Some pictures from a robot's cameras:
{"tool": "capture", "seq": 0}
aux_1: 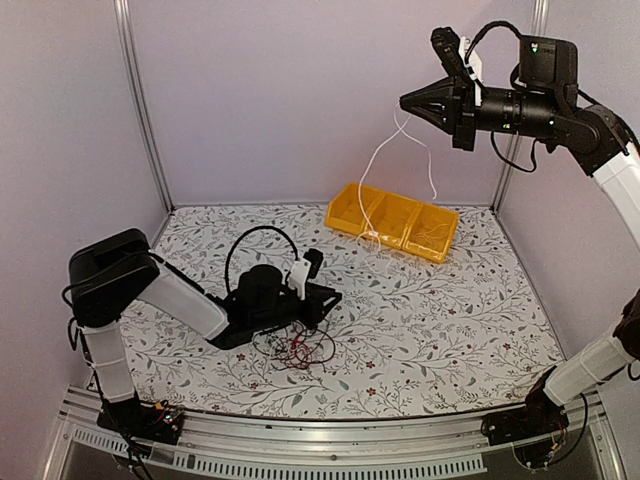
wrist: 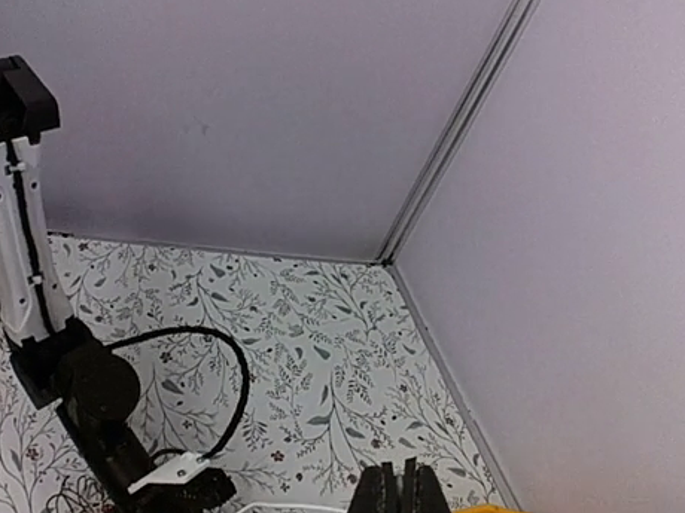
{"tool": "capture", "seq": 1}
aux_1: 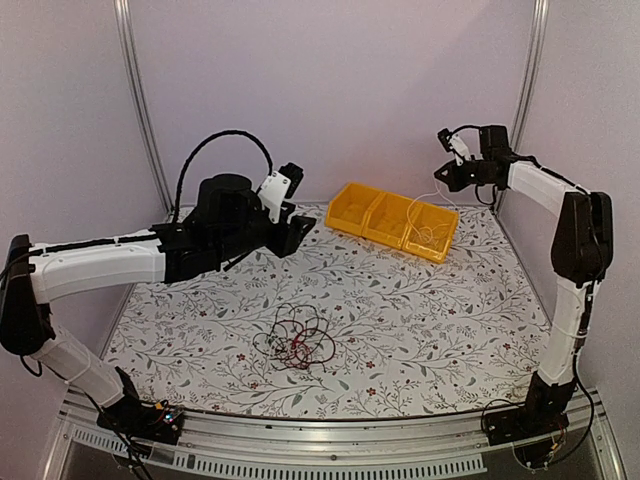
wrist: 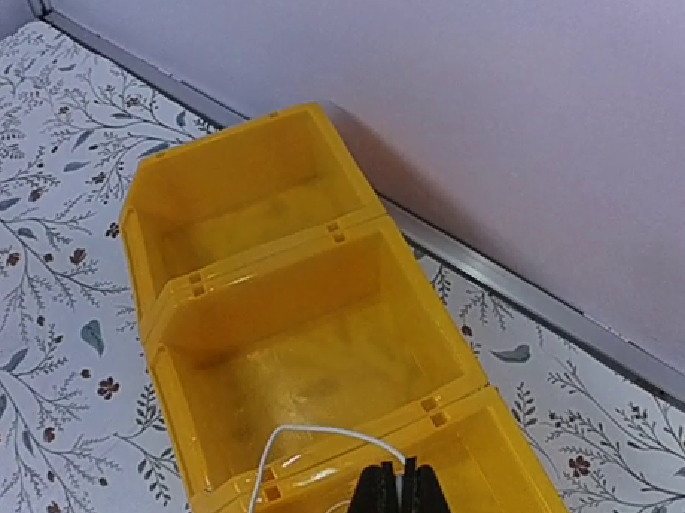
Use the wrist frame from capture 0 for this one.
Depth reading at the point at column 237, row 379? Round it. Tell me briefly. It's roughly 71 cm from the lens.
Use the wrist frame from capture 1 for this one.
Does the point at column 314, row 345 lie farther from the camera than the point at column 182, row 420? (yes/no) Yes.
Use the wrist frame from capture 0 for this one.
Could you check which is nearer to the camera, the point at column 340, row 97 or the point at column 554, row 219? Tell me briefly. Looks like the point at column 554, row 219.
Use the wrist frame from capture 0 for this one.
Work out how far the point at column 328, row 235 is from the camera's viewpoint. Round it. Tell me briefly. The depth is 102 cm.
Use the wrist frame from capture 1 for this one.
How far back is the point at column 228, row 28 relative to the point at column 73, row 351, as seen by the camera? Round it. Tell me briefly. That's about 6 cm.
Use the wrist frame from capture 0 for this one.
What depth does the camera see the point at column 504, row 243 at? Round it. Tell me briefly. 79 cm.
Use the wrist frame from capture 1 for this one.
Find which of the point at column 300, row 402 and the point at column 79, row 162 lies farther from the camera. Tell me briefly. The point at column 79, row 162 is further.
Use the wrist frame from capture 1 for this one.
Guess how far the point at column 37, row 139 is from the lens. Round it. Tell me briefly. The camera is 49 cm from the point at column 37, row 139.
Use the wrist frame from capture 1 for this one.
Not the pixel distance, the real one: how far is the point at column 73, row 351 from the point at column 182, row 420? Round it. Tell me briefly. Looks like 13 cm.
